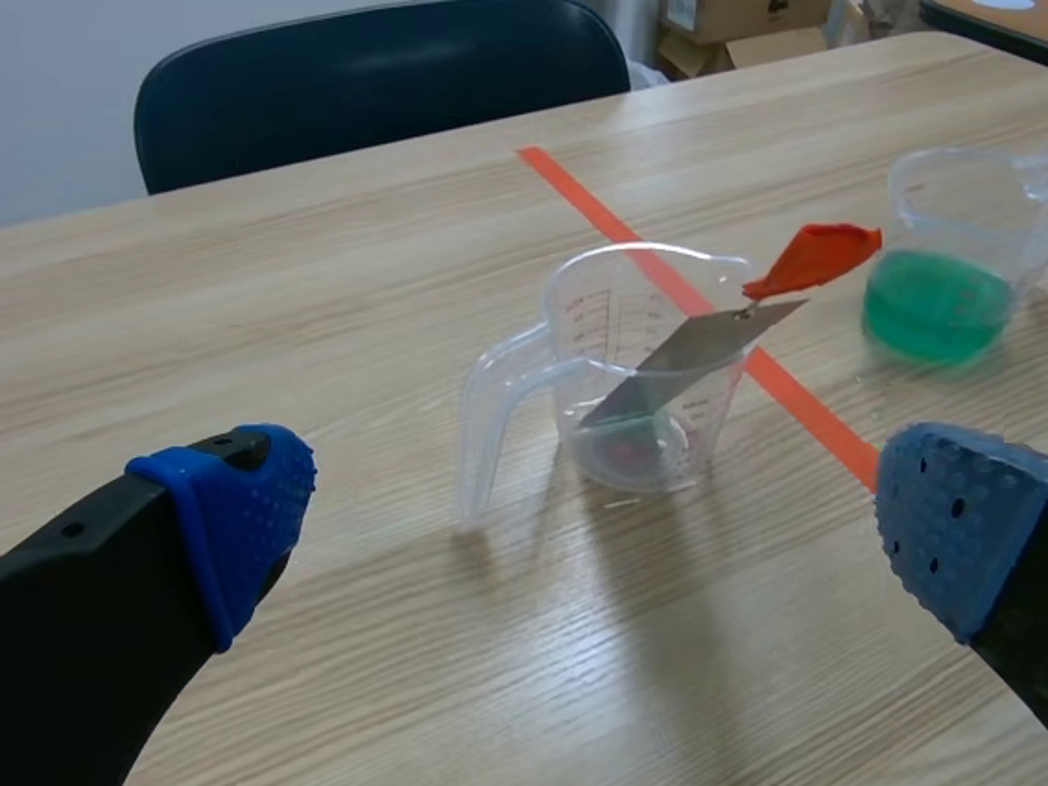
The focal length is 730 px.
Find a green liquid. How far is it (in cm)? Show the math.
Location: (934, 307)
Endpoints: (868, 285), (1002, 330)
Size in the image = √((1002 - 868)² + (330 - 285)²) = 141 px
Real size ≈ 7.3 cm
Distance = focal length · real size / size in the image = 730 · 7.3 / 141 = 37.8 cm
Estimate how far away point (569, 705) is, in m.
0.268
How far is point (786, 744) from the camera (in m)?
0.257
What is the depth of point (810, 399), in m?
0.382
